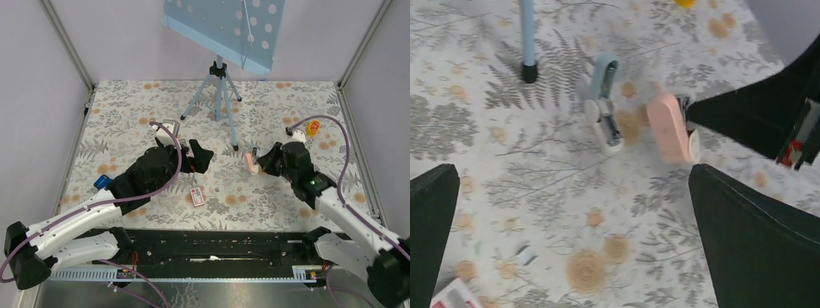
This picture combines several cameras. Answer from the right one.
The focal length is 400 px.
1. How far in the gripper's pointing direction does the stapler located at (672, 127) lie beyond the fingertips?
(A) 0.08 metres
(B) 0.06 metres
(C) 0.16 metres
(D) 0.12 metres
(D)
2. How much left-right adjustment before the fingers are lined up with the staples located at (526, 254)?
(A) 0.05 metres to the right
(B) 0.05 metres to the left
(B)
3. From the jaws, how far left or right is the stapler located at (672, 127)?
(A) 0.07 metres to the left
(B) 0.07 metres to the right
(B)
4. How far does the arm still need to advance before the fingertips are even with the staples located at (526, 254)?
(A) 0.14 metres
(B) 0.06 metres
(C) 0.09 metres
(B)
